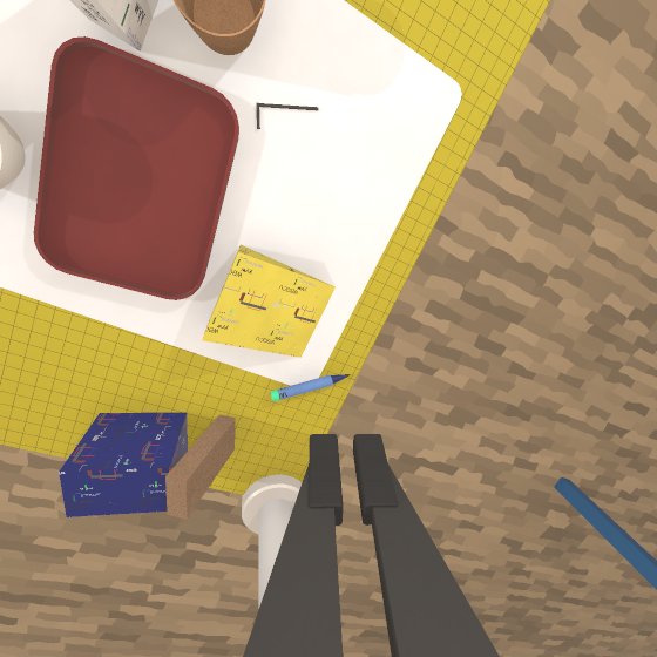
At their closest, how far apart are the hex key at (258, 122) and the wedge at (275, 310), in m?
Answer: about 0.110 metres
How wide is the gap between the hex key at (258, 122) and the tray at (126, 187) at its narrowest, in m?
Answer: about 0.016 metres
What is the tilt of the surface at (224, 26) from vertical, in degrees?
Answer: about 90°
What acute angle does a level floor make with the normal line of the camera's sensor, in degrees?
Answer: about 67°
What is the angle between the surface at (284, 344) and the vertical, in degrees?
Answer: about 66°
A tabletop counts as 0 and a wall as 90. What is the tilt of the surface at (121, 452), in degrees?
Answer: about 90°
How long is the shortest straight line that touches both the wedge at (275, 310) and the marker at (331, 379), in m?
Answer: about 0.031 metres
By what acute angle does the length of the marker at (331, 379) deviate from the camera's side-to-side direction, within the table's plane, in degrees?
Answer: about 12°
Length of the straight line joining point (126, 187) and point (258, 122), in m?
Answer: about 0.138 metres
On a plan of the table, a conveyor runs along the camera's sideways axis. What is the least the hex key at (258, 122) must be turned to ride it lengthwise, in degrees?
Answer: about 2°
